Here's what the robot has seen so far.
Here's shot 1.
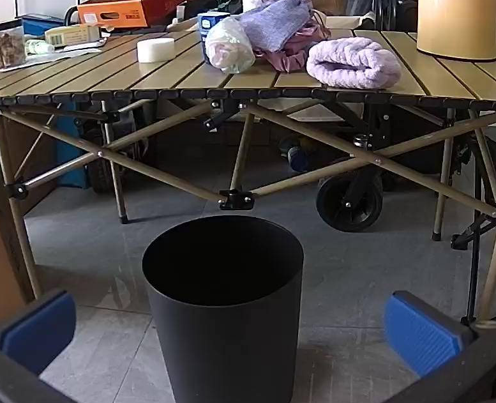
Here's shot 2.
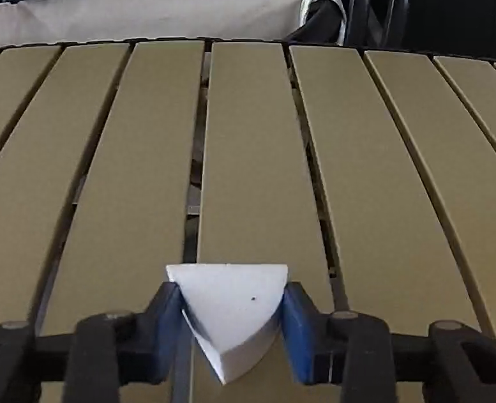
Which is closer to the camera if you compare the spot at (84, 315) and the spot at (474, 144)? the spot at (84, 315)
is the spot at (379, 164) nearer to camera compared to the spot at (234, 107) yes
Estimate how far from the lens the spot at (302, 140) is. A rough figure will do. ~26 cm
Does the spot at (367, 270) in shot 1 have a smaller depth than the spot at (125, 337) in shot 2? no
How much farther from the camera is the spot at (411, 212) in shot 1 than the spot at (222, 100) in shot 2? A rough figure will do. 96 cm
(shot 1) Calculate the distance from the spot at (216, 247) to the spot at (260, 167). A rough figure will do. ~84 cm
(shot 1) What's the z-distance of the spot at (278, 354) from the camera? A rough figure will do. ~62 cm
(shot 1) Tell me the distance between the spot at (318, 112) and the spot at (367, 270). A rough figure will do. ~39 cm
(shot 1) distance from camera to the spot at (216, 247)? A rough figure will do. ~74 cm
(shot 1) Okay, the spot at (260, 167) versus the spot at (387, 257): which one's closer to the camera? the spot at (387, 257)
